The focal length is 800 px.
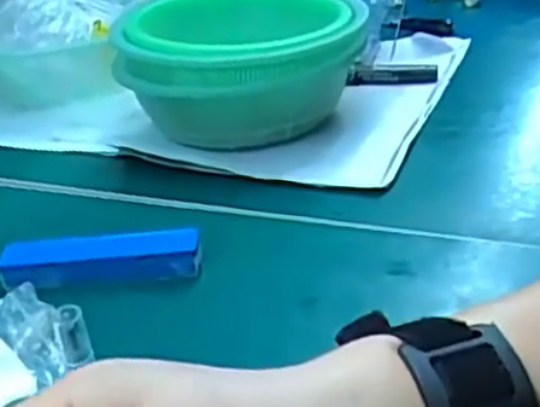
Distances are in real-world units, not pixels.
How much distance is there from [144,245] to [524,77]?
373 mm

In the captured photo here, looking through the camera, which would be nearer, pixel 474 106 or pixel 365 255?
pixel 365 255

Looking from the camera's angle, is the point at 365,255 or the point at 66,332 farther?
the point at 365,255

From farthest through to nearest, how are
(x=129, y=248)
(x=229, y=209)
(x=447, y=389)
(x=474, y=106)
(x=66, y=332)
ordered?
1. (x=474, y=106)
2. (x=229, y=209)
3. (x=129, y=248)
4. (x=66, y=332)
5. (x=447, y=389)

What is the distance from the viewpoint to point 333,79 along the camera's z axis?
0.562 meters

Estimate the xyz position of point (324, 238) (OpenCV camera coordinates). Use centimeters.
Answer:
(3.1, 2.0, 46.2)

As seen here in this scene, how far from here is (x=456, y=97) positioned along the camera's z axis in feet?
2.062

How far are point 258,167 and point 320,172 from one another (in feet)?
0.156

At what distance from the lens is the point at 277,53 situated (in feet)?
1.684

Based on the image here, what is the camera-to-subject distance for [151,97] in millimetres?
550

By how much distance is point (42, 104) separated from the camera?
67.3 centimetres

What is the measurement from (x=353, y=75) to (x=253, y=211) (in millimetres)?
218

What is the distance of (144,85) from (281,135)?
0.339 ft

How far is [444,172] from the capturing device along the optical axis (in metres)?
0.539

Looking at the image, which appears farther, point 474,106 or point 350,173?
point 474,106

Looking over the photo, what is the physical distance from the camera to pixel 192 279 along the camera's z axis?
17.30 inches

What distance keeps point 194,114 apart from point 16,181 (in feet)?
0.468

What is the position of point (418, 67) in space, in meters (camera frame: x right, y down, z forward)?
(0.123, -0.113, 0.663)

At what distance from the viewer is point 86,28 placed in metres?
0.676

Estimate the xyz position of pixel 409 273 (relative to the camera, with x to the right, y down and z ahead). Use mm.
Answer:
(73, 36, 423)

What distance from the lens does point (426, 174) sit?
1.734ft

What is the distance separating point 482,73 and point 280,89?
218mm

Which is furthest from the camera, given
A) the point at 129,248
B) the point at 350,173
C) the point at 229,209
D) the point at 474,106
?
the point at 474,106
